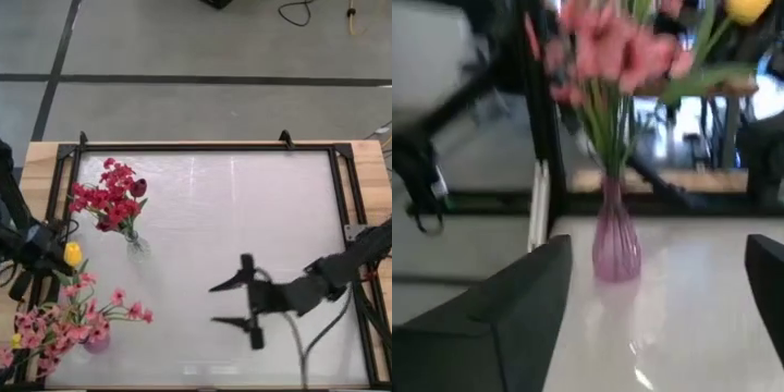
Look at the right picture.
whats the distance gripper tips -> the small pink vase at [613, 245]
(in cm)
The small pink vase at [613, 245] is located 35.7 centimeters from the end effector's fingertips.
